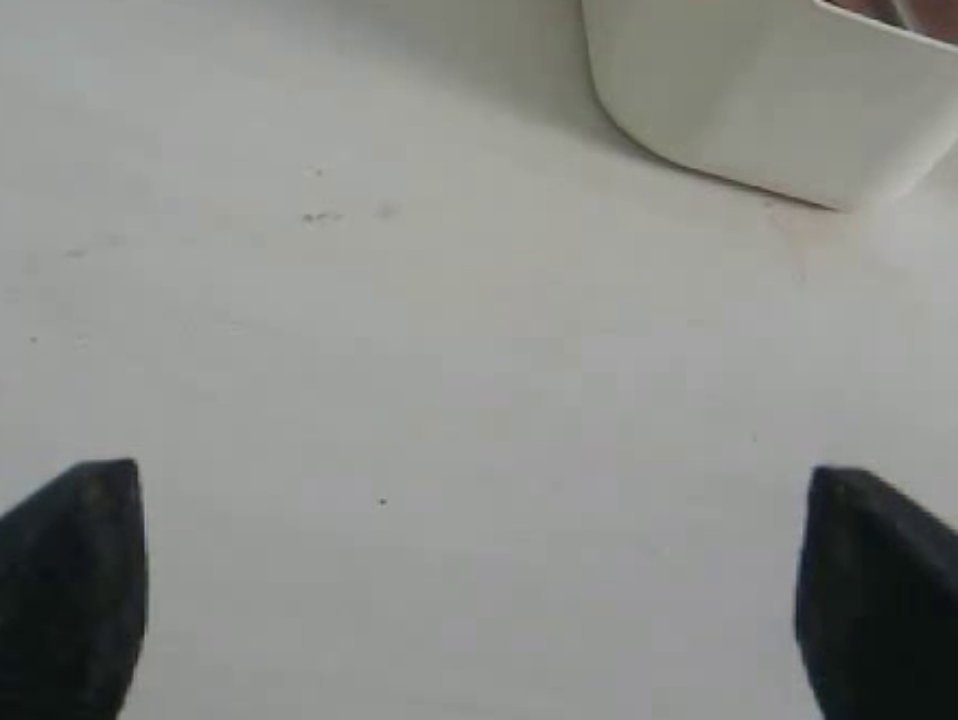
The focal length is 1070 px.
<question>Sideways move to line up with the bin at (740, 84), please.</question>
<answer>102 mm right</answer>
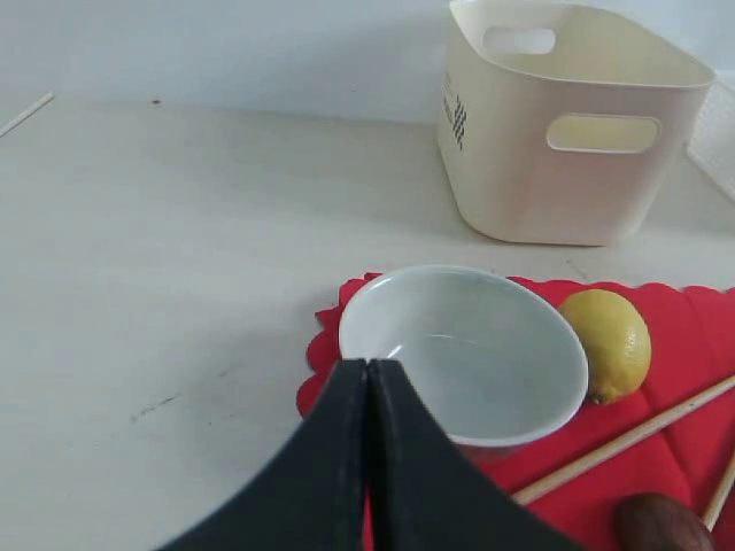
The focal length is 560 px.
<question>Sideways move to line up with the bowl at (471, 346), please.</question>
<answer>64 mm right</answer>
